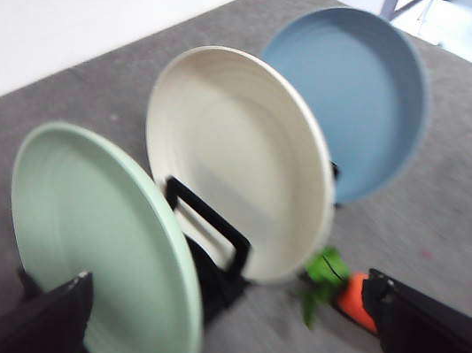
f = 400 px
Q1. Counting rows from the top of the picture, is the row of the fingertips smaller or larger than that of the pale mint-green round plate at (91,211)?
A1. larger

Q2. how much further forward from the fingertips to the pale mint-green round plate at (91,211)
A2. 7.3 inches

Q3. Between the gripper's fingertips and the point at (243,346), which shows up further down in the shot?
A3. the point at (243,346)

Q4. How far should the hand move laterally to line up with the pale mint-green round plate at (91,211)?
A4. 4.3 inches left

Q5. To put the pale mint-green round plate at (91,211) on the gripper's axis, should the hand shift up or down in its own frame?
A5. down

